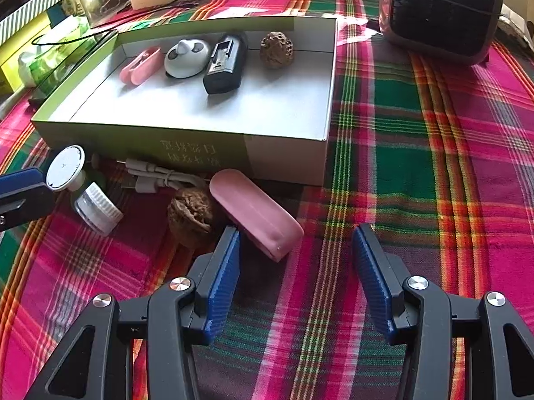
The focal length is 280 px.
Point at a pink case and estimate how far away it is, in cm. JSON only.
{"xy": [266, 223], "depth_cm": 11.1}
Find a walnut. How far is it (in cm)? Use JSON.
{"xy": [276, 48], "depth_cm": 19.8}
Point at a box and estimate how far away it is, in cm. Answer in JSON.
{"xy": [82, 110], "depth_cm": 20.4}
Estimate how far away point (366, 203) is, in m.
0.139
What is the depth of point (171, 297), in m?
0.069
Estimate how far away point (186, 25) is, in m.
0.228
